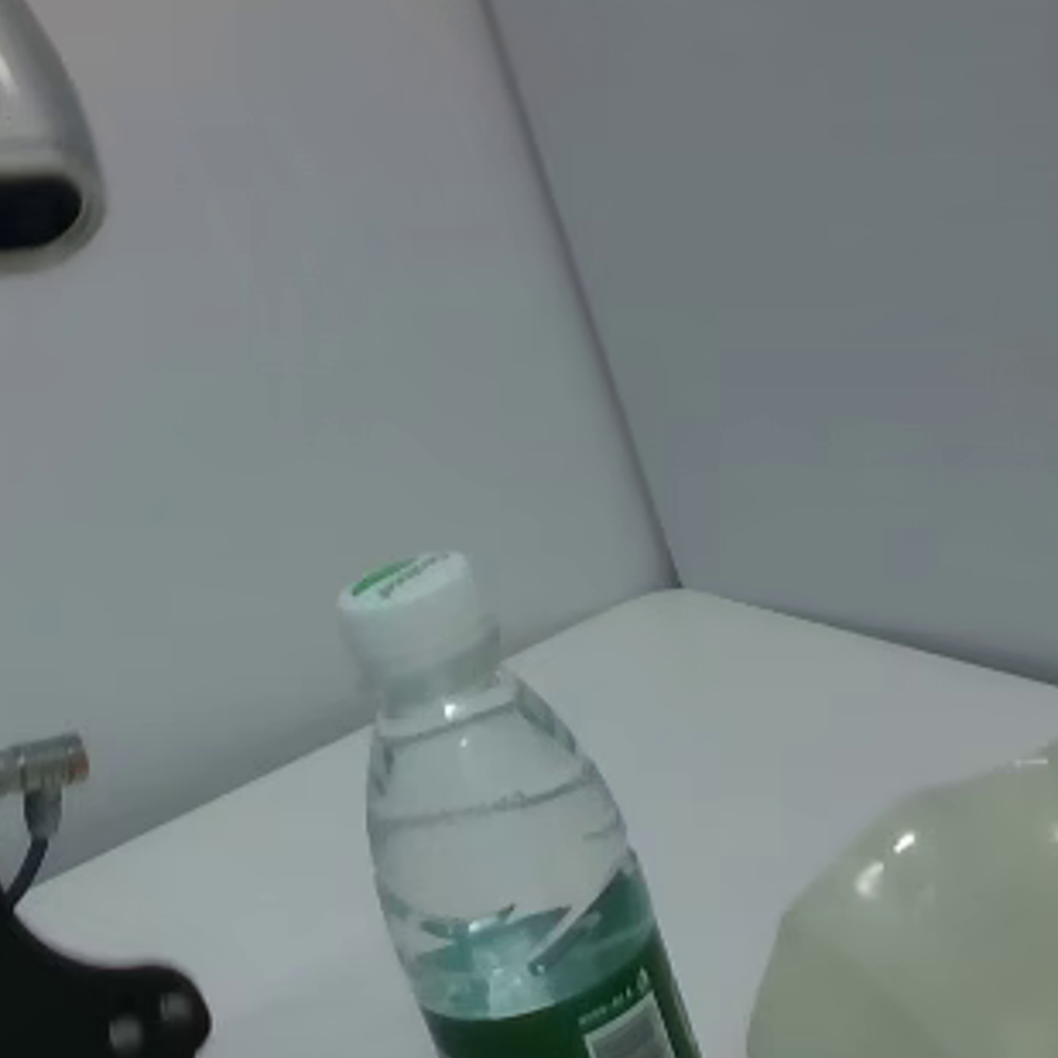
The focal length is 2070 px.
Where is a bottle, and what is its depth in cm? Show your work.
Position in the image: (508, 878)
Opposite edges: (408, 970), (644, 880)
Span in pixels = sqrt((644 - 408)**2 + (970 - 880)**2) = 253 px
Real span ~ 5.8 cm
Depth = focal length * real span / span in pixels = 2070 * 5.8 / 253 = 47.5 cm
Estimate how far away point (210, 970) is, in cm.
73.6
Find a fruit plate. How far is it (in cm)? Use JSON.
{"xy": [956, 980], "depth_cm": 52.4}
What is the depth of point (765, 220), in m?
0.760
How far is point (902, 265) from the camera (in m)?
0.702
